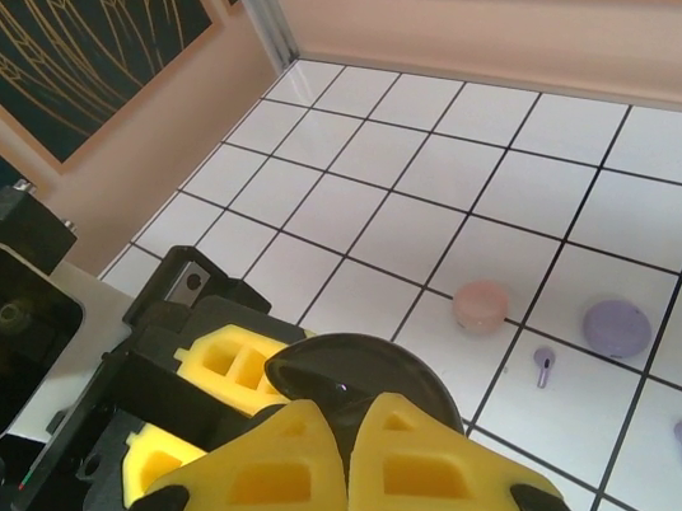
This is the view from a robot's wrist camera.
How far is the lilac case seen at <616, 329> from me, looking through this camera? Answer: about 409 mm
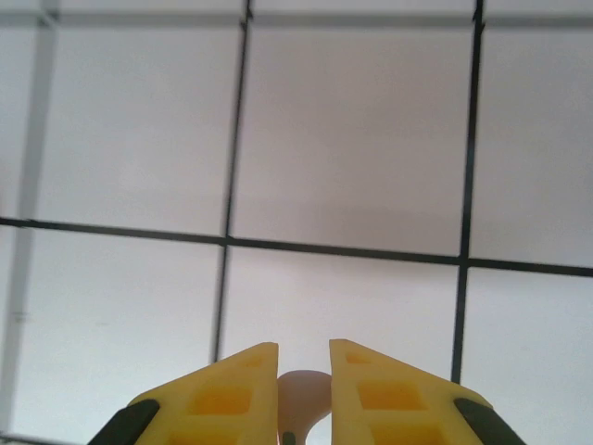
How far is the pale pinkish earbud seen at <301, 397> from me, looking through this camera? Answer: about 92 mm
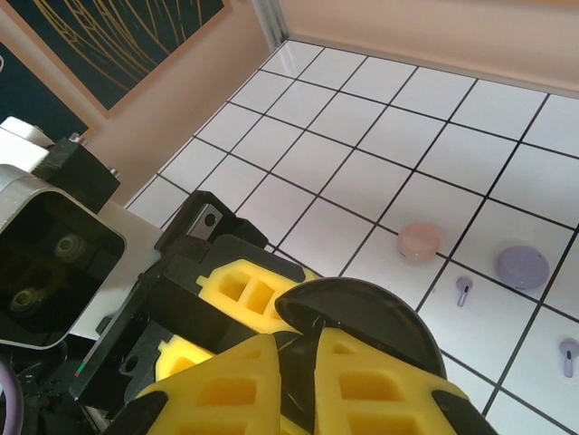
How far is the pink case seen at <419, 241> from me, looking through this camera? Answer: about 430 mm
